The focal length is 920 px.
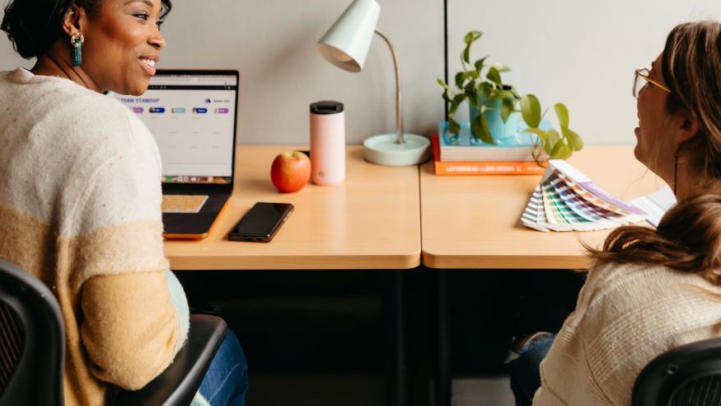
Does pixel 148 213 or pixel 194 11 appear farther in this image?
pixel 194 11

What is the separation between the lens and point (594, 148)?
211cm

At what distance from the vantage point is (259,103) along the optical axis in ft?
7.10

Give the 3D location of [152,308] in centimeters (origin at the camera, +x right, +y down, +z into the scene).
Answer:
(-23, 12, 105)

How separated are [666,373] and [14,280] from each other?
0.61 meters

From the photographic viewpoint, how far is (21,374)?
38.8 inches

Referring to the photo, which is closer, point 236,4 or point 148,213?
point 148,213

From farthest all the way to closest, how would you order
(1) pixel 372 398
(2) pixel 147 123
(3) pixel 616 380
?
(1) pixel 372 398, (2) pixel 147 123, (3) pixel 616 380

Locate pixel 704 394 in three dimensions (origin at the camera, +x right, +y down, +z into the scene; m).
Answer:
(0.31, 0.17, 0.83)

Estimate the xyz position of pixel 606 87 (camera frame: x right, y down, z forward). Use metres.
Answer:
(0.57, -0.27, 2.12)

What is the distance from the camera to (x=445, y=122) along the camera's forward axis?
84.0 inches

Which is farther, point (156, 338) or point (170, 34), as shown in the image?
point (170, 34)

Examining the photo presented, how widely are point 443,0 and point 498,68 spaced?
24 centimetres

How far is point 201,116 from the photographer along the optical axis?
1.83 meters

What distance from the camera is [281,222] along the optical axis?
1.61m

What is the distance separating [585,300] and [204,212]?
865 mm

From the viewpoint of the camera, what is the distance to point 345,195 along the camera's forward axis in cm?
179

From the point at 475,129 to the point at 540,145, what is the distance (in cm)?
14

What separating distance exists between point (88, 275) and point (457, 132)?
3.80 feet

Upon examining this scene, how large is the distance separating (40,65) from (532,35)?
1.22 metres

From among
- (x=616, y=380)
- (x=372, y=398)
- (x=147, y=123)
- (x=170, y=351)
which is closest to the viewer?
(x=616, y=380)

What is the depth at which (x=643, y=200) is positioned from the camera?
1696mm

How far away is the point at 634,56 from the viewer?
2.10m
